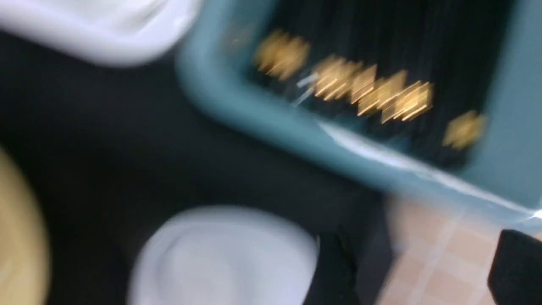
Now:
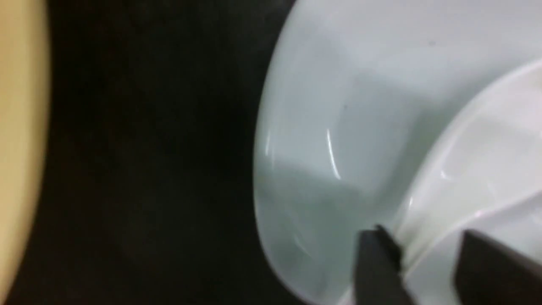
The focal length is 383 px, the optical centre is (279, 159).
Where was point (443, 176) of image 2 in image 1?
out of view
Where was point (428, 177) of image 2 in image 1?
out of view
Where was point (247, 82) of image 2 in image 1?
[126, 264]
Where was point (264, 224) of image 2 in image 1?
out of view
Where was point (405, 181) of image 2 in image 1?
out of view
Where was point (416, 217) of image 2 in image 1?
out of view
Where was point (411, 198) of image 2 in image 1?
out of view
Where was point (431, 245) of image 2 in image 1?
out of view
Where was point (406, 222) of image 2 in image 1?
out of view
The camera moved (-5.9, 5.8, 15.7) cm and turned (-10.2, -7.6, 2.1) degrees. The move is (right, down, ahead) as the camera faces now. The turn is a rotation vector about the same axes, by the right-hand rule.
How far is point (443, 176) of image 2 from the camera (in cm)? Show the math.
In image 1: out of view, so can't triangulate
Depth ~ 13.9 cm
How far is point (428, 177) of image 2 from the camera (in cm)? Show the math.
In image 1: out of view, so can't triangulate
Depth ~ 13.9 cm
